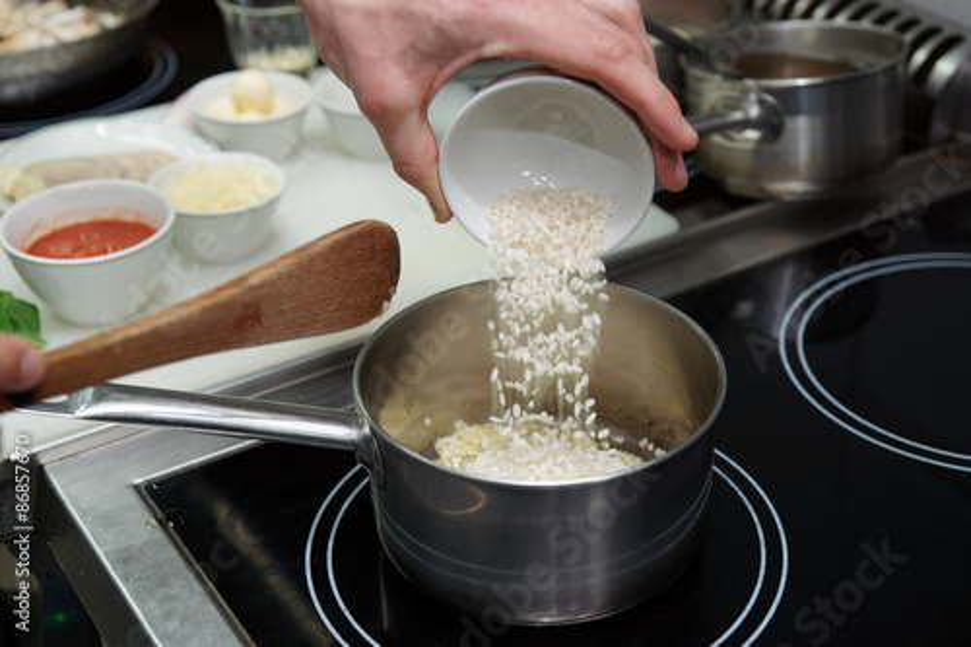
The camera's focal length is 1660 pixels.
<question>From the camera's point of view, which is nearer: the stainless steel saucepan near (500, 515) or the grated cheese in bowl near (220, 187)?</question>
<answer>The stainless steel saucepan.</answer>
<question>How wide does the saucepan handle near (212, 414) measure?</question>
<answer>About 1.7 centimetres.</answer>
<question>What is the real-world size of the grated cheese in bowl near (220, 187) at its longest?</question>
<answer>About 7.3 centimetres.</answer>
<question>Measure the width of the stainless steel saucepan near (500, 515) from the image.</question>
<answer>About 15.4 centimetres.</answer>
